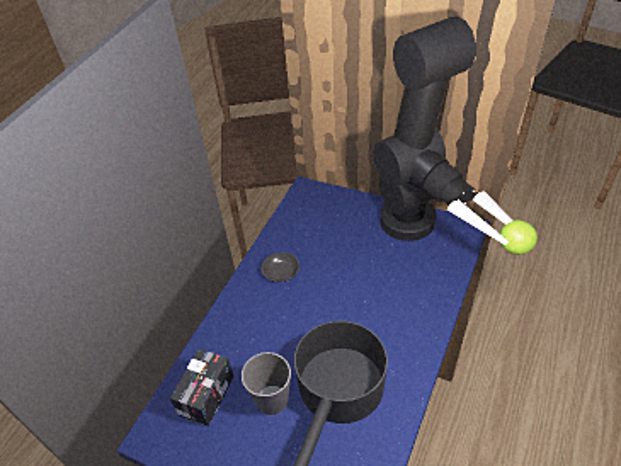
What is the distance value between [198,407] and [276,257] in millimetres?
431

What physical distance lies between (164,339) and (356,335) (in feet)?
2.578

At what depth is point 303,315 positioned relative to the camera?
1213mm

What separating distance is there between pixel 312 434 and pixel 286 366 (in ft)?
0.480

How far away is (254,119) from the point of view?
2311 mm

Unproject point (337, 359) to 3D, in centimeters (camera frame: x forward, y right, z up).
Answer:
(112.8, 5.4, -25.6)

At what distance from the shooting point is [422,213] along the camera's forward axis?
4.370 ft

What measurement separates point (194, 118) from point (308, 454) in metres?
0.983

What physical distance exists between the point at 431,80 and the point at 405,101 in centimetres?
7.0

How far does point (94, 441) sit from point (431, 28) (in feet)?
4.211

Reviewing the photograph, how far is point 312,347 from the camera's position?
1.108m

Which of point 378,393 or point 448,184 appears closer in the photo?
point 378,393

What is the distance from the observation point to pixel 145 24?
1.263 metres

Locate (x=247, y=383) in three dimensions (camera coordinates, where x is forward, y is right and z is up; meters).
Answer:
(1.024, -0.117, -0.280)

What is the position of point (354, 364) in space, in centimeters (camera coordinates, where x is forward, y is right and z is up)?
(111.8, 8.8, -26.4)

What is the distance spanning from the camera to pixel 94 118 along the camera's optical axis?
118.0 cm

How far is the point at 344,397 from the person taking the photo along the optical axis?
107.0 cm

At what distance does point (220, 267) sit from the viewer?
1.901 meters

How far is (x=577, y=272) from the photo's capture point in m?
2.258
